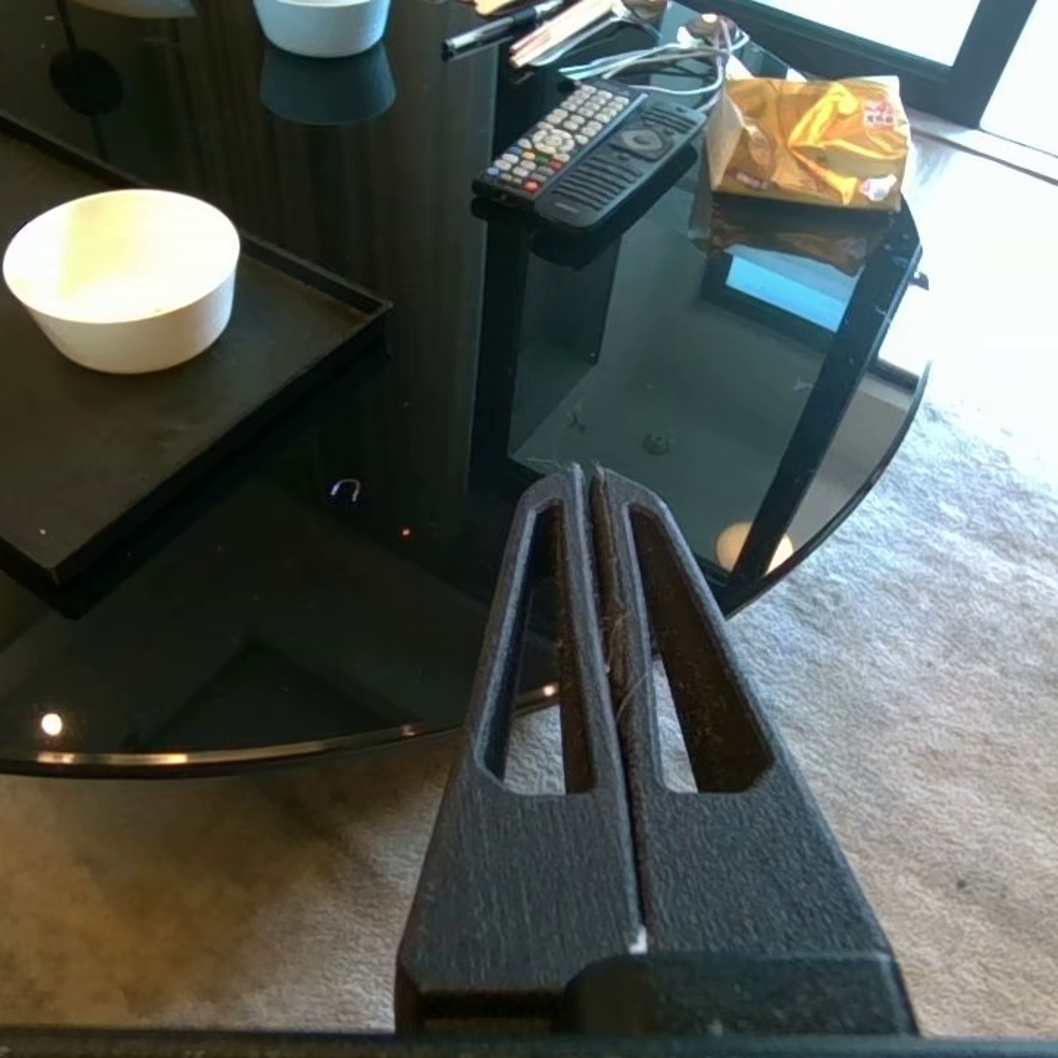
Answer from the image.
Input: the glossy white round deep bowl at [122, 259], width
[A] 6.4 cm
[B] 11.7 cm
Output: B
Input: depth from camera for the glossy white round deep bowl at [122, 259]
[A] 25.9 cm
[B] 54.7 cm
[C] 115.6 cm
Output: B
